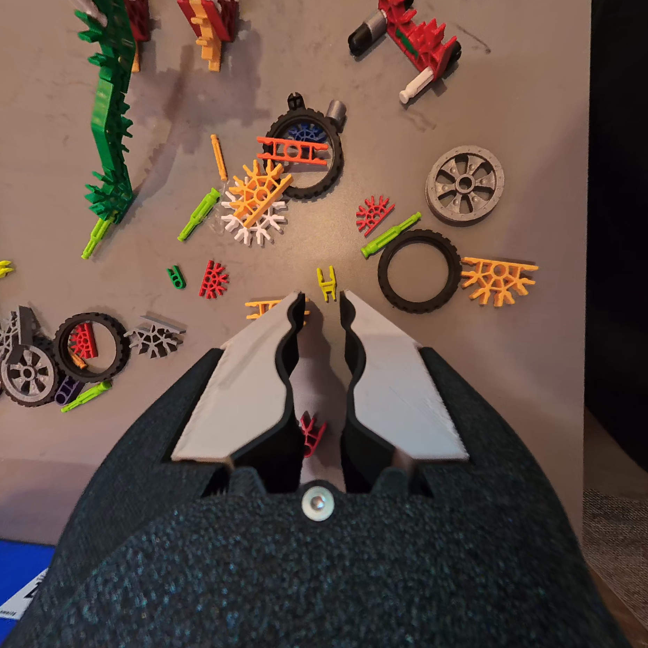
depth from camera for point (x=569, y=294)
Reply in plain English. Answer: Relative to the camera, point (x=569, y=294) sits at a depth of 15.2 centimeters.
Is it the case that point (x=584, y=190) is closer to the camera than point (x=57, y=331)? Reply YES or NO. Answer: YES
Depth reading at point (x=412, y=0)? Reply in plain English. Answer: Point (x=412, y=0) lies at roughly 14.6 centimeters from the camera.
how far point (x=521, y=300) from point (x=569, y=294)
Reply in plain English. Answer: The segment joining point (x=521, y=300) and point (x=569, y=294) has a length of 2.4 centimeters.
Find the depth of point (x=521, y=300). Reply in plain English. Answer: The scene depth at point (x=521, y=300) is 15.5 centimeters.
